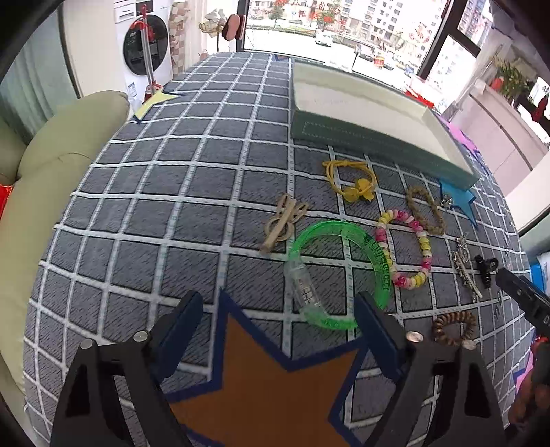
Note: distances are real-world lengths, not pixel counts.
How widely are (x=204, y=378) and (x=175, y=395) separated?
0.078 ft

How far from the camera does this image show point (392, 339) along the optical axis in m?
0.068

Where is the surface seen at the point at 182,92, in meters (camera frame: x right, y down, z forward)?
(-0.139, -0.209, 0.237)

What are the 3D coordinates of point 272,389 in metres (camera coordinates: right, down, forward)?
(-0.003, 0.091, 0.102)

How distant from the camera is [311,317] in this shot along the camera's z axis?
0.116 m

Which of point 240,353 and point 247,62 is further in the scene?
point 247,62

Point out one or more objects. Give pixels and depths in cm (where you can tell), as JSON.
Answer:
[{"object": "green bangle", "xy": [344, 272]}, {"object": "braided brown bracelet", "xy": [426, 210]}, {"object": "silver clip", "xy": [466, 268]}, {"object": "green tray", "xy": [378, 141], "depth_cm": 19.0}, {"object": "beige clip", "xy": [284, 222], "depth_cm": 15.1}, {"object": "pale sofa cushion", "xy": [45, 193]}]

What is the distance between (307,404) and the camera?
0.098 meters

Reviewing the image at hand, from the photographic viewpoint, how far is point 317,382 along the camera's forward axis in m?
0.106

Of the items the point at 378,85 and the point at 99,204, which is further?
the point at 378,85

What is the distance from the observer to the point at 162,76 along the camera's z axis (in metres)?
1.137

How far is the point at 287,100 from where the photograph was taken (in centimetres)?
24.7

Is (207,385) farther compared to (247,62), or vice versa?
(247,62)

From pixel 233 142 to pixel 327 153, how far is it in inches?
3.71

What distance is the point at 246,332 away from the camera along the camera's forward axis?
0.117m

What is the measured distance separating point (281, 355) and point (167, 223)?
0.392 feet

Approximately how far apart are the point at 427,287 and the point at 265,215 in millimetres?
151

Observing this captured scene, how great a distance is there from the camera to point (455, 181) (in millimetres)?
217
